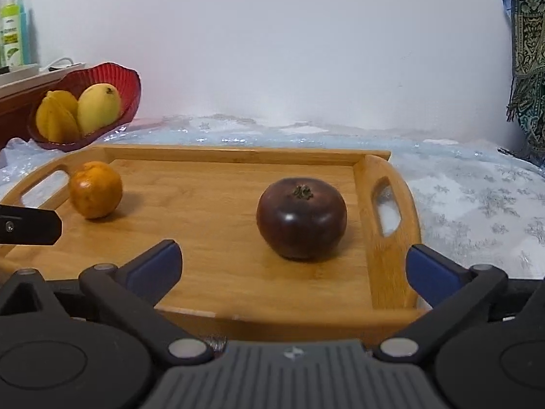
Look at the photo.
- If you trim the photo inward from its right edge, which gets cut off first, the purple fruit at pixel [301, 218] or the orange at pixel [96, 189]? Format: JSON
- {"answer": "the purple fruit"}
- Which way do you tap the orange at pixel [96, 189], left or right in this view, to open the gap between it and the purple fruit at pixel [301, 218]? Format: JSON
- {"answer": "left"}
